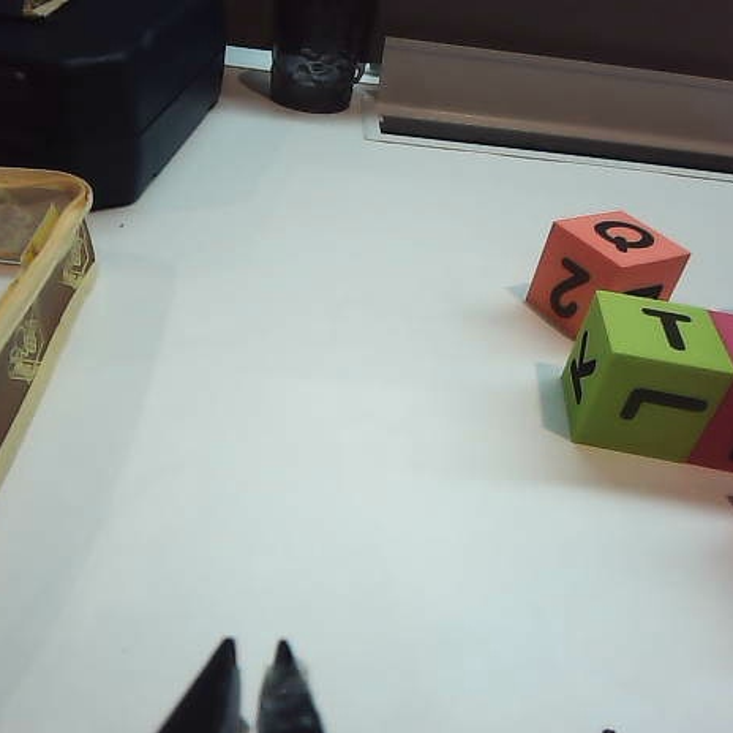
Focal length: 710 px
Operator: Suppose you stand behind the camera facing the same way. Which shoulder, left or right, is the lime green block located at (650,370) closer to?
Robot: right
Operator: Suppose the arm on whichever side of the frame is closer handles the lime green block located at (650,370). Is that the right-side arm?
Robot: yes
